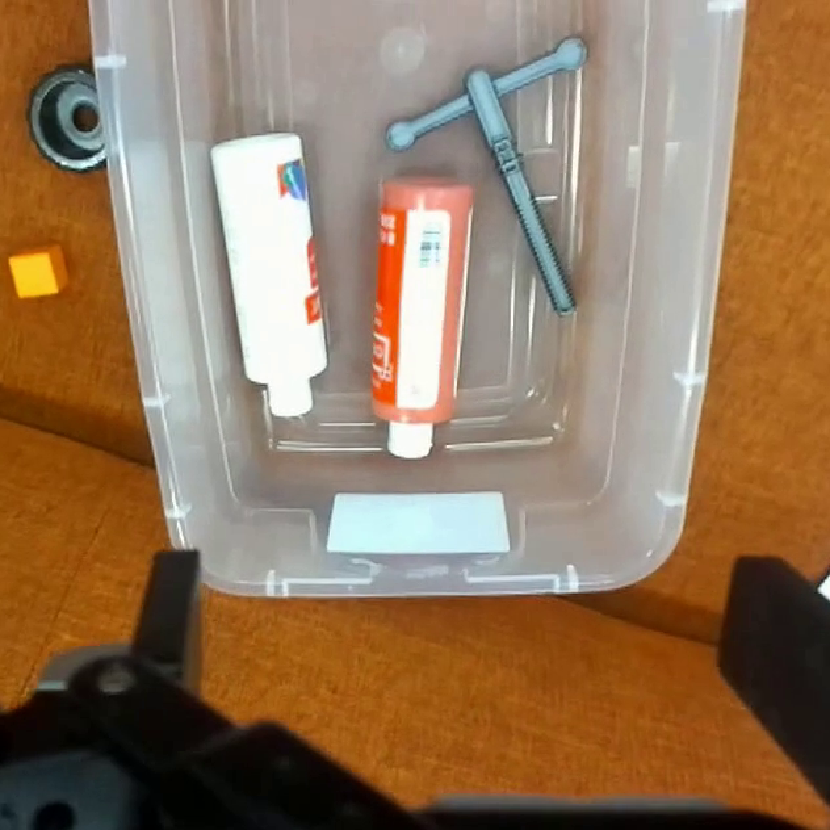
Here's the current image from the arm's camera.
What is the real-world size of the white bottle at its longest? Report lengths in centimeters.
That's around 17.4 cm.
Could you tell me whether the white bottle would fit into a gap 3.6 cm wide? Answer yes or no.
No.
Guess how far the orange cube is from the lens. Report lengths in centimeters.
Somewhere near 60.6 cm.
